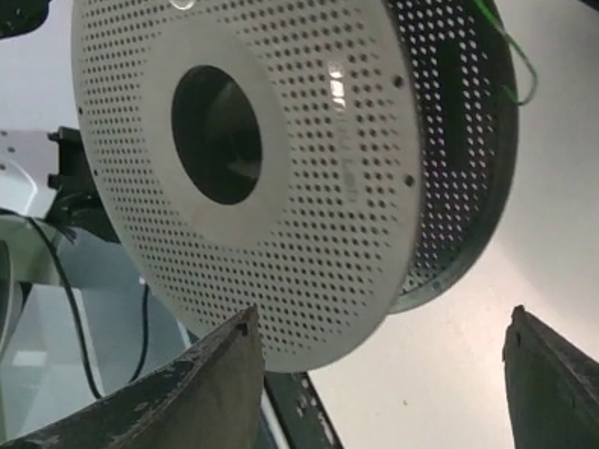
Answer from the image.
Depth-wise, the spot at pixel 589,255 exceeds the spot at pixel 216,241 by 6.4 centimetres.
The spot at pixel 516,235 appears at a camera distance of 37.7 centimetres.
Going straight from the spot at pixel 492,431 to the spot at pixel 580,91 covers 20.3 centimetres.
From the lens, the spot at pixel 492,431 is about 36.6 centimetres away.
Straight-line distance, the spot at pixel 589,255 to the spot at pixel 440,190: 12.6 centimetres.
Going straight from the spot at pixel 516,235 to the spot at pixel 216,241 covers 19.3 centimetres.
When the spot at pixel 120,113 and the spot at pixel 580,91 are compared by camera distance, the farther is the spot at pixel 580,91.
